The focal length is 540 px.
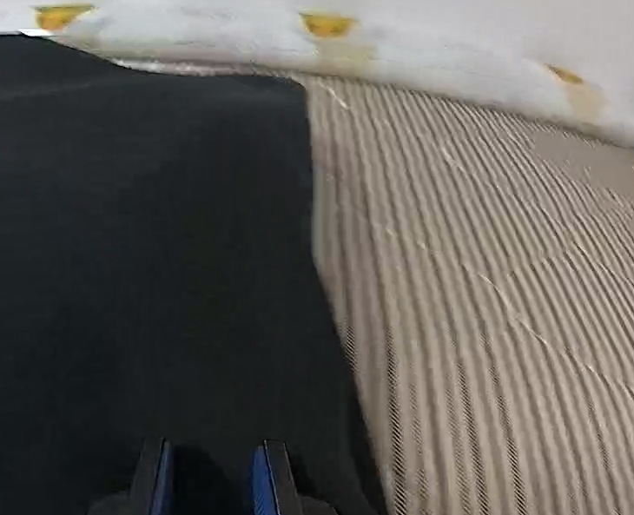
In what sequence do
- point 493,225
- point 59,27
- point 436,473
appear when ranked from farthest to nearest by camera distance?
1. point 59,27
2. point 493,225
3. point 436,473

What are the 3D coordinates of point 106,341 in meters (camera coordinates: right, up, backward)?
(-0.058, -0.023, -0.140)

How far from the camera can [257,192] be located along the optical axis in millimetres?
193

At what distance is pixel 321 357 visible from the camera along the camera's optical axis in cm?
15.5

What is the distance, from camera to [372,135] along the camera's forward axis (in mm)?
382

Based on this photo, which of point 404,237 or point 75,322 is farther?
point 404,237

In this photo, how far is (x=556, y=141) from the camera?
18.22 inches

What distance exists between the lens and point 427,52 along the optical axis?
46.8 centimetres

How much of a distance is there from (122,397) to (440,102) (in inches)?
16.44

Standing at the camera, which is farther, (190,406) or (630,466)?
(630,466)

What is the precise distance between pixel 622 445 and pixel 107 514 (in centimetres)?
22.3

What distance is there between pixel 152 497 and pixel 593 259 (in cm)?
32.3

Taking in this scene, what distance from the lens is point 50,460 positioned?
0.12 meters

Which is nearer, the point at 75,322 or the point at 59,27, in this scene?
the point at 75,322

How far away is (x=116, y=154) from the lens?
19.3 centimetres

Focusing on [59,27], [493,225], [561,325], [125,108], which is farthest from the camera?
[59,27]

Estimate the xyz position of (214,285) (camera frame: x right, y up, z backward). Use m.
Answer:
(-0.031, -0.008, -0.159)

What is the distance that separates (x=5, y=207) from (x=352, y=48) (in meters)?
0.36

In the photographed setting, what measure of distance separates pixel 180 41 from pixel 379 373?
358 millimetres

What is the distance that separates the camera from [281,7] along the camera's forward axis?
477 mm

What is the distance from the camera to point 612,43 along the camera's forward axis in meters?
0.50

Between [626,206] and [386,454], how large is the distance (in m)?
0.35

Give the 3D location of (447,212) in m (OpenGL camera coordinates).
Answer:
(0.080, 0.028, -0.319)
